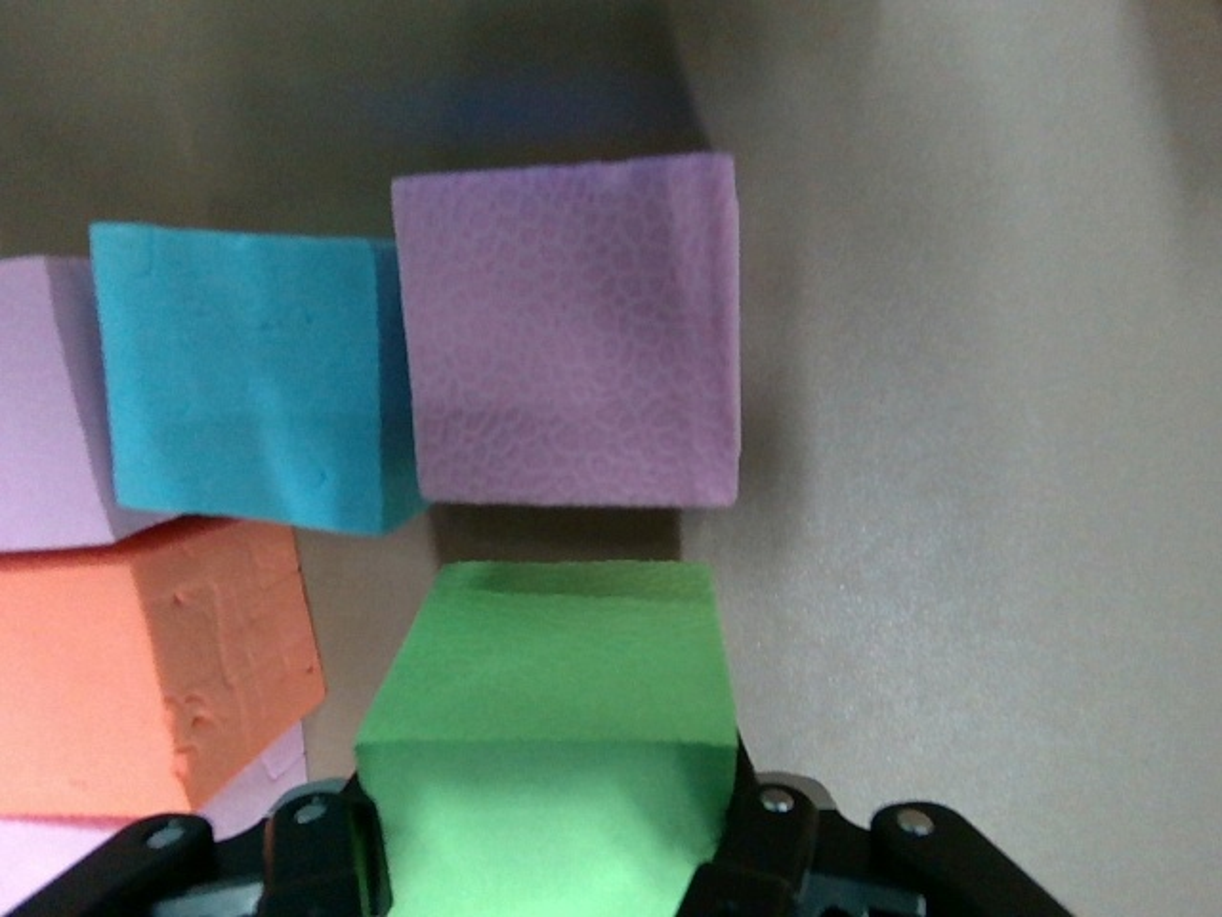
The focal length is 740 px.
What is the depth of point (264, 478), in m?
0.148
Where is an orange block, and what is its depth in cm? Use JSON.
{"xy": [159, 654], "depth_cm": 16.4}
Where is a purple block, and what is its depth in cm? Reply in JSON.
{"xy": [58, 488], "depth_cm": 15.3}
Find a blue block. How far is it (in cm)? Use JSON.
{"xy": [256, 354], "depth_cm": 14.2}
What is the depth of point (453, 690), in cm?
12.4
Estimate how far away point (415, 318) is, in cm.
13.3
